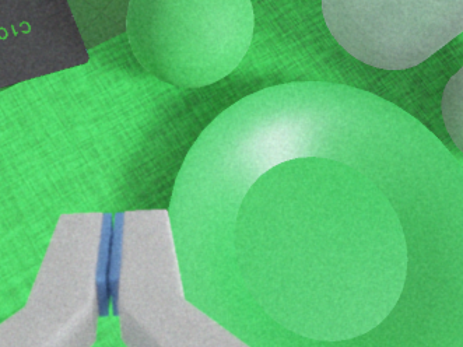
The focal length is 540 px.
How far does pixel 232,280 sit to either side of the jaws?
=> 4.2cm right.
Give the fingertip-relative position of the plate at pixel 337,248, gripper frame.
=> 9.2cm right / 8.0cm down / 9.7cm forward.
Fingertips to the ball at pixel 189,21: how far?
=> 11.7cm.
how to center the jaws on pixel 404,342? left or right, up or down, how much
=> 11.5cm right / 10.7cm down.
